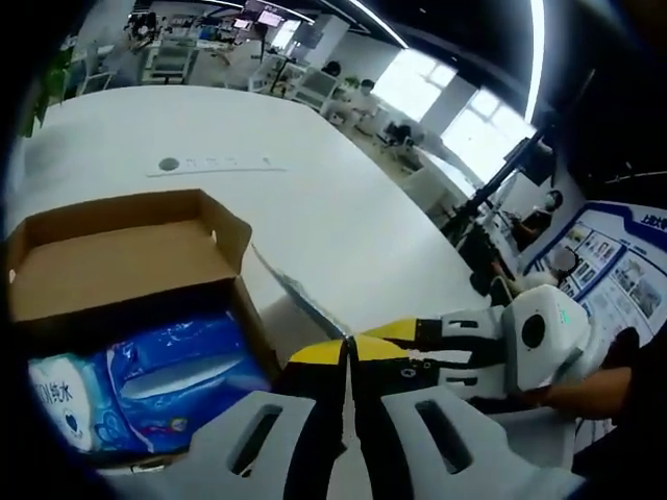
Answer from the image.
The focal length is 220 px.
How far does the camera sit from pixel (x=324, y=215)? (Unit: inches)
It's about 16.3 in away.

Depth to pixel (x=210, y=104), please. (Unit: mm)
493 mm from the camera.

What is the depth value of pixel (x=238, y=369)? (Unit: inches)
Maybe 5.0 in.

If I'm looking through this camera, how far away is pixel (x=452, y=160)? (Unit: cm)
I'd estimate 387.5 cm.

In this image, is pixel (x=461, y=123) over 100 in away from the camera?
Yes.

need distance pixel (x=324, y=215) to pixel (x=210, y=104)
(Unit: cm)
Best guess: 53.5 cm.

